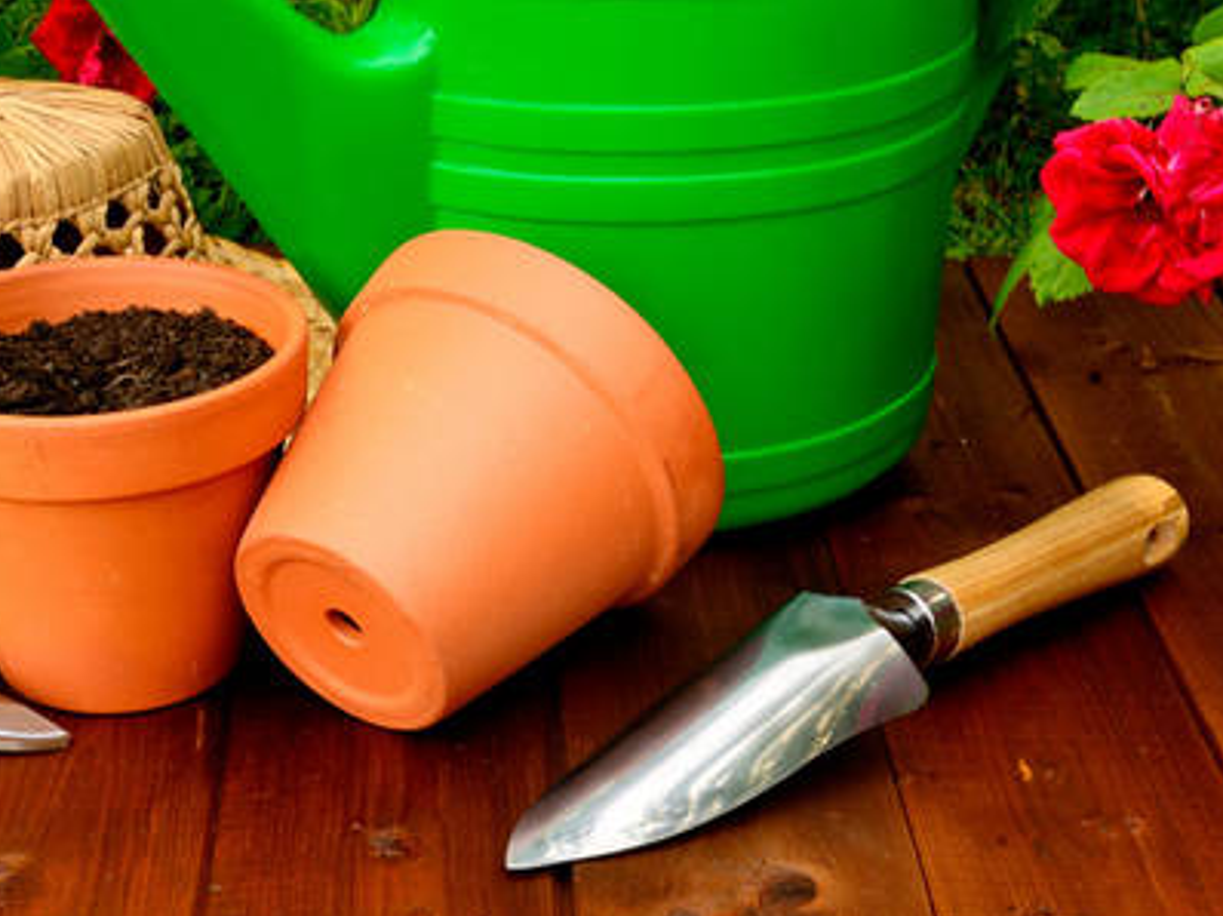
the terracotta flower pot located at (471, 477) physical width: 157 mm
